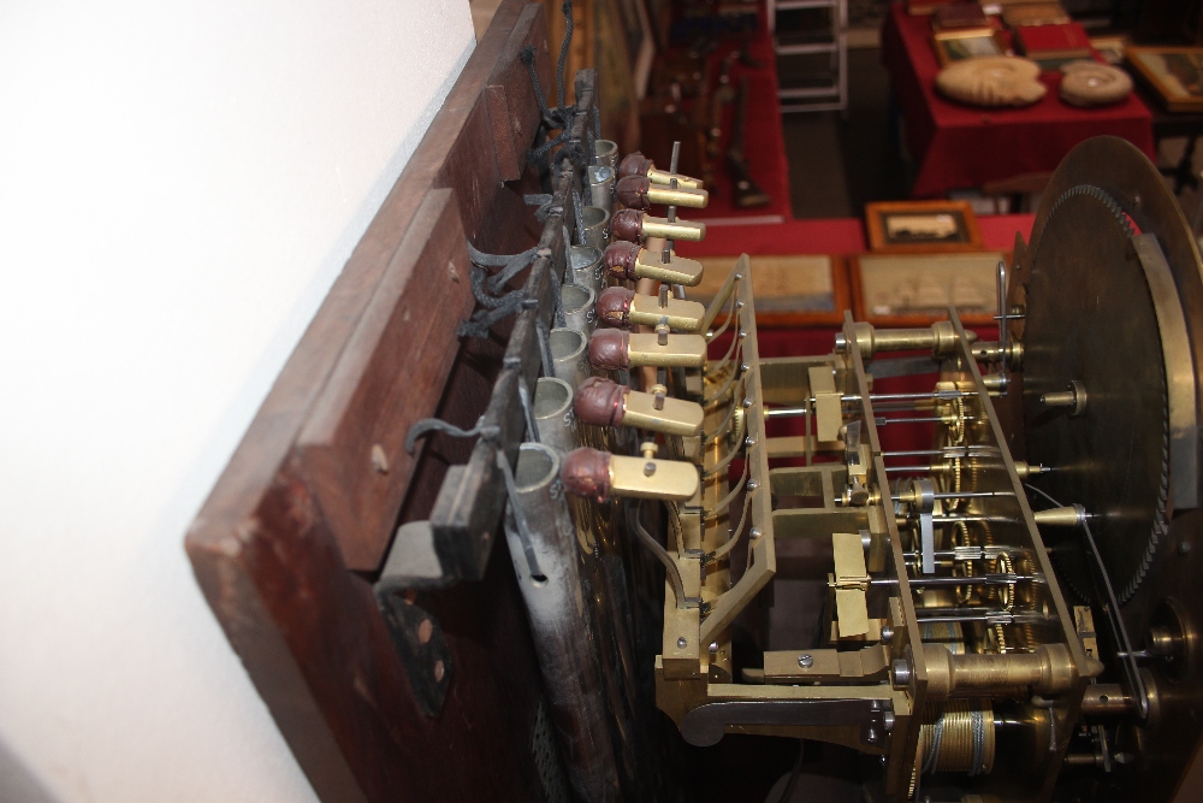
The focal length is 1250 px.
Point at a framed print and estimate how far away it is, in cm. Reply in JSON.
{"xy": [925, 287], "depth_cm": 253.6}
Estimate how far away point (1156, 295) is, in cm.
137.7
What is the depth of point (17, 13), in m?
0.93
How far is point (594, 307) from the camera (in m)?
1.34
